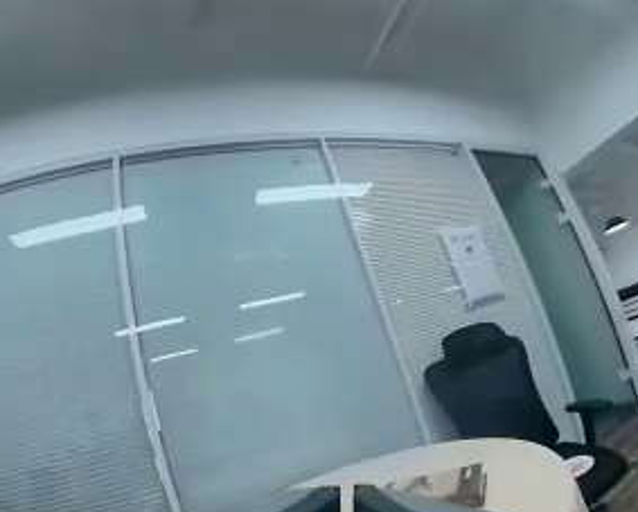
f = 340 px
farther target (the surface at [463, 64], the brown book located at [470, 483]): The surface at [463, 64].
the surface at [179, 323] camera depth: 1.33 m.
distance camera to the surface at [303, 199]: 1.75 m.
